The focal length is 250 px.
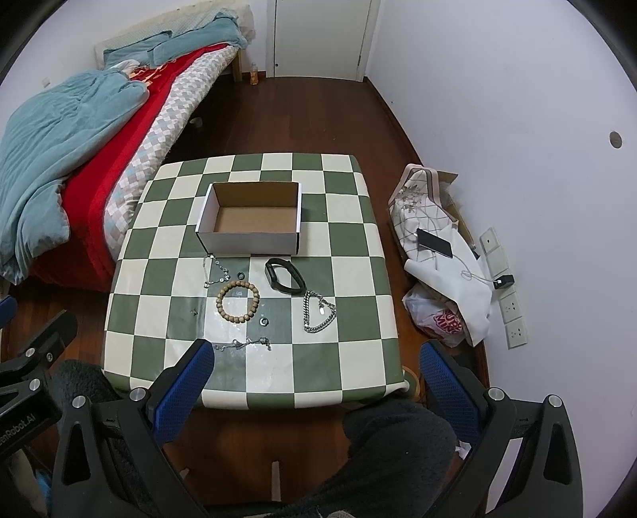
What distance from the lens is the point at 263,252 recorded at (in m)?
0.450

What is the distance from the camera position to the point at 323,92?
1.688m

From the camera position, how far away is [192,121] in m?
1.302

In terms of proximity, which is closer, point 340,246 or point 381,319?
point 381,319

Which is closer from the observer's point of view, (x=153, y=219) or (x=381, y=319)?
(x=381, y=319)

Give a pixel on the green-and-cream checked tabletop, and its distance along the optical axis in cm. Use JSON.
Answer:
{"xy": [350, 279], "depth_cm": 45.1}

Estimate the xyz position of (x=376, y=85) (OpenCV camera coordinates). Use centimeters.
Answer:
(52.7, -163.9, 166.1)

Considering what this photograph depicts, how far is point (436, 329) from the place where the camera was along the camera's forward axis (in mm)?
762

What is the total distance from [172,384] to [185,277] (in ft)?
1.327

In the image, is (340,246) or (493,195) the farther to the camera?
(493,195)

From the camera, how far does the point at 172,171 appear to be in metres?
0.541

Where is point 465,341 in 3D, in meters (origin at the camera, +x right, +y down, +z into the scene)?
(0.614, 0.292, 0.855)

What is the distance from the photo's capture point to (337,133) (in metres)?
1.392

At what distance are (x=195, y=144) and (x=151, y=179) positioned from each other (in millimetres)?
962

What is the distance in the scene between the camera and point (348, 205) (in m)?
0.530

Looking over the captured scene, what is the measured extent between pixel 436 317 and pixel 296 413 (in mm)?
572

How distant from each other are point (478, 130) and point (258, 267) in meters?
0.990

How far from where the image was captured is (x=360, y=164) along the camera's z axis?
1.270 meters
